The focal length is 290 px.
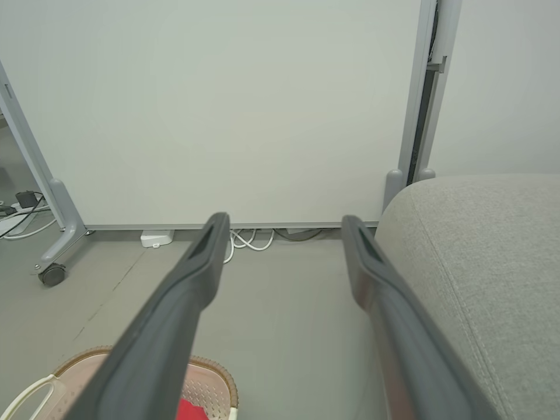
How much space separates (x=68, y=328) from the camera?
2.207 feet

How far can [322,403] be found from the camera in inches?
19.77

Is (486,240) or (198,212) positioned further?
(198,212)

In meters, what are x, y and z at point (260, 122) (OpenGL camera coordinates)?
(-0.048, 0.210, -0.689)

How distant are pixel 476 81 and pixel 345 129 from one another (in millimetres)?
299

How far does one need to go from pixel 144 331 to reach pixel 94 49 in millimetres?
787

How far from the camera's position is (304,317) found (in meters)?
0.656

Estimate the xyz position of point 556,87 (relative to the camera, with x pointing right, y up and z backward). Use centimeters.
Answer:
(60.8, 26.9, -58.2)

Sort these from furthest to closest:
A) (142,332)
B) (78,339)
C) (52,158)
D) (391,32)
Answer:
1. (52,158)
2. (78,339)
3. (391,32)
4. (142,332)

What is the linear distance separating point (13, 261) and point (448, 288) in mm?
1200

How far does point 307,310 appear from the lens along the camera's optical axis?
2.206ft

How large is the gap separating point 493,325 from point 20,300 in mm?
1034

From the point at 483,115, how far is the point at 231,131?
59.2 centimetres

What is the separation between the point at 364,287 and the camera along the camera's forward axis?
8.0cm

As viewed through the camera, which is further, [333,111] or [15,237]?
[15,237]

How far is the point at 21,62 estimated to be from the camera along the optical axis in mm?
658

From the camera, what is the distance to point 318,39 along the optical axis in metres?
0.585

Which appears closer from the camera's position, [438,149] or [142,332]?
[142,332]

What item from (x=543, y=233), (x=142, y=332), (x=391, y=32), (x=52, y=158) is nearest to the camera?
(x=142, y=332)

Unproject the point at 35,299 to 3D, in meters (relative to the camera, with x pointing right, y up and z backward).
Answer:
(-0.657, -0.241, -0.758)

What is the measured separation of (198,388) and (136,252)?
576 millimetres

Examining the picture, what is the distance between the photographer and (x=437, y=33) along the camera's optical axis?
56.4cm

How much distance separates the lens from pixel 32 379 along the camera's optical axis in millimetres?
567
